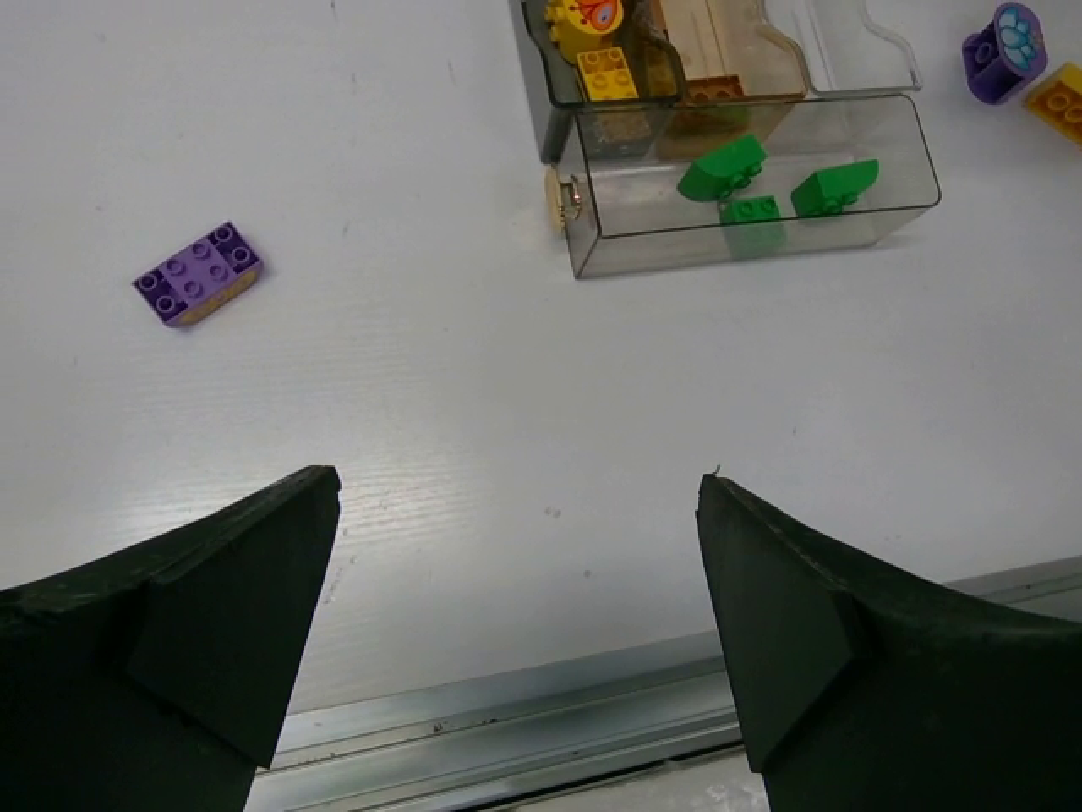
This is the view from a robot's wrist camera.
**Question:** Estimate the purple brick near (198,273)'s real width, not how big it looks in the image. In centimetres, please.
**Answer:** about 3.7 centimetres

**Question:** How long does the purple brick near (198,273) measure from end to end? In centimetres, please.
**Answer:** about 6.1 centimetres

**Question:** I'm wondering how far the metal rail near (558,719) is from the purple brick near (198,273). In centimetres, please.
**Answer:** about 32.0 centimetres

